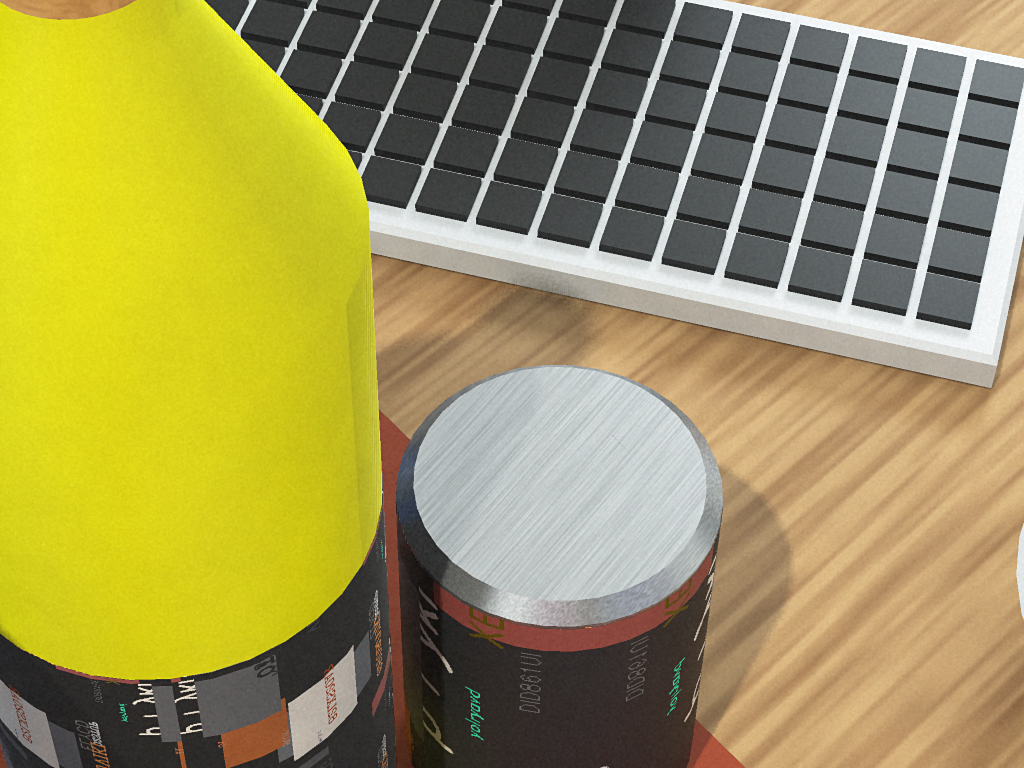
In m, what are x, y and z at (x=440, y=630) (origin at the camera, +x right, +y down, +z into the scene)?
(-0.016, 0.056, 0.550)

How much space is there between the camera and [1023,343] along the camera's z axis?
72.2cm

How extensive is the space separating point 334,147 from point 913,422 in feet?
1.026

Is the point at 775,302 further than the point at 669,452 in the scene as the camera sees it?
Yes

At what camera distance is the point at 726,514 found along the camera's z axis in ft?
2.234

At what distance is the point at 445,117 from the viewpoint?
0.760 metres

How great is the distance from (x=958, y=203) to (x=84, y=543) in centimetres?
38.0

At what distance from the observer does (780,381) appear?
71.2 centimetres

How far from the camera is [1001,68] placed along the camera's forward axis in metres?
0.772

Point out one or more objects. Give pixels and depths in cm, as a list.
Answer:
- keyboard (681, 161): 74.4 cm

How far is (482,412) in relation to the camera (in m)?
0.561

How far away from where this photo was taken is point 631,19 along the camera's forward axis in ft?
2.575

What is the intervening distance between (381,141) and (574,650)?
0.256 meters

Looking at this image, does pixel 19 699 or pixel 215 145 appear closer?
pixel 215 145

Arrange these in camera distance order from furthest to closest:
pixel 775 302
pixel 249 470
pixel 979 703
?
pixel 775 302 → pixel 979 703 → pixel 249 470

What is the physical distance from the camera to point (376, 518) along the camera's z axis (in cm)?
48.2

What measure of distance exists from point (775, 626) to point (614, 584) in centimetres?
13.7

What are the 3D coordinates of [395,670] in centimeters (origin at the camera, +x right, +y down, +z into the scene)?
(-3.1, 7.6, 64.6)
